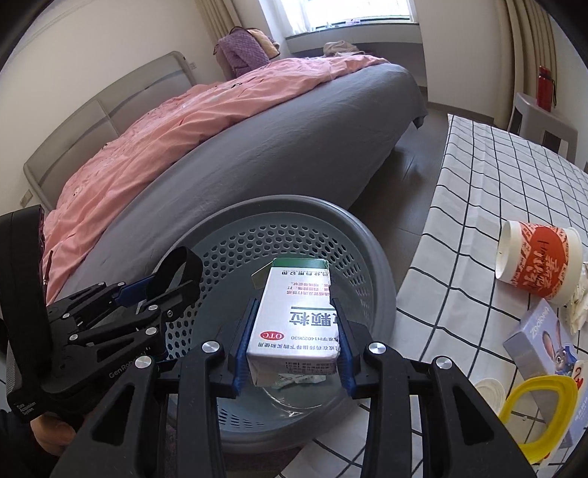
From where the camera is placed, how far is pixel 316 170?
45.4 centimetres

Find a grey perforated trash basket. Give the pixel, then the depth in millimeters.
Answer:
(372, 255), 176 millimeters

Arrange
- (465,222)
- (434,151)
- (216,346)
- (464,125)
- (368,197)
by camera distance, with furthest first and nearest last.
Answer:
1. (434,151)
2. (368,197)
3. (464,125)
4. (465,222)
5. (216,346)

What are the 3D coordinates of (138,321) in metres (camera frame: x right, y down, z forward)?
(-0.092, 0.048, 0.106)

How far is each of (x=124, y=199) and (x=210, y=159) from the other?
0.197 metres

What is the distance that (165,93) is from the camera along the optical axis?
158.9 cm

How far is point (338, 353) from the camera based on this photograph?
0.082 meters

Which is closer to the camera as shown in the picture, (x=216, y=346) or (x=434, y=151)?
(x=216, y=346)

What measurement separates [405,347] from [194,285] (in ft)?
0.543

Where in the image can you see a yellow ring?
(540, 411)

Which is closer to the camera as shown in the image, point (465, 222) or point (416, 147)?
point (465, 222)

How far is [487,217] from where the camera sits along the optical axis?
186mm

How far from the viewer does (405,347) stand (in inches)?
5.48

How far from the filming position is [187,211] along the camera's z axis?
315mm

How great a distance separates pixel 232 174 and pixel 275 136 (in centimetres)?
11.9

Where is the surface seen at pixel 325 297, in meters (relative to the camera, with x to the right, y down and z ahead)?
(0.016, 0.029, 0.113)

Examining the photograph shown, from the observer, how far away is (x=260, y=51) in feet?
4.342

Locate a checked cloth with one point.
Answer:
(499, 175)

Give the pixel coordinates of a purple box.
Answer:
(544, 336)

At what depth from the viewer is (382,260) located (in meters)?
0.171

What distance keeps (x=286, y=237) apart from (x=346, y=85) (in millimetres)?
526
